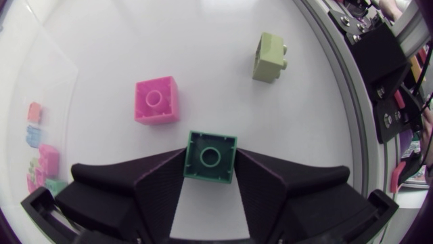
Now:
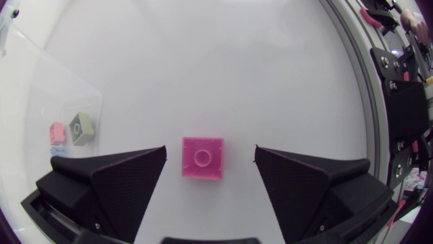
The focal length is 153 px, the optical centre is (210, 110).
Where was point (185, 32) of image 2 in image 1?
[154, 13]
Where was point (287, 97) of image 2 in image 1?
[242, 53]
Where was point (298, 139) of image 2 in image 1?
[258, 89]
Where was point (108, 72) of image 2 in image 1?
[86, 51]
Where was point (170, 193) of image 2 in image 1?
[126, 152]
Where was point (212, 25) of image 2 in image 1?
[177, 6]
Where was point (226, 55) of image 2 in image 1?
[186, 25]
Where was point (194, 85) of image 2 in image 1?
[156, 49]
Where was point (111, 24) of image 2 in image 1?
[94, 15]
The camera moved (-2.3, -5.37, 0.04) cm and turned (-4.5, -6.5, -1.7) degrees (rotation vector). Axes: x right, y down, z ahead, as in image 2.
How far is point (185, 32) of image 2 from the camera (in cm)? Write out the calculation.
Same point in image 1: (154, 13)
Lens distortion: too large to triangulate
Estimated depth ~ 16.3 cm
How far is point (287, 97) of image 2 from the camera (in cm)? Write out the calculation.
Same point in image 1: (242, 53)
Lens distortion: too large to triangulate
Estimated depth ~ 13.2 cm
